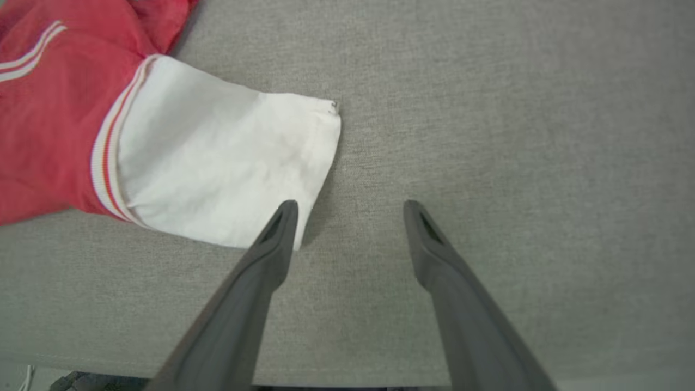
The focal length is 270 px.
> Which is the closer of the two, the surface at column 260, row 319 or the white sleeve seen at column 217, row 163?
Closer: the surface at column 260, row 319
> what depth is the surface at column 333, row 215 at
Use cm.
That's 14.3 cm.
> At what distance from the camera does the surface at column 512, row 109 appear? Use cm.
It's roughly 13.6 cm from the lens.
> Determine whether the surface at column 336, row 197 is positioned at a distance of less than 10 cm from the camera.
no
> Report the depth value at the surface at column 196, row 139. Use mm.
Maybe 135 mm.
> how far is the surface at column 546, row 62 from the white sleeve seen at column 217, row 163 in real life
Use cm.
Looks like 18.2 cm.
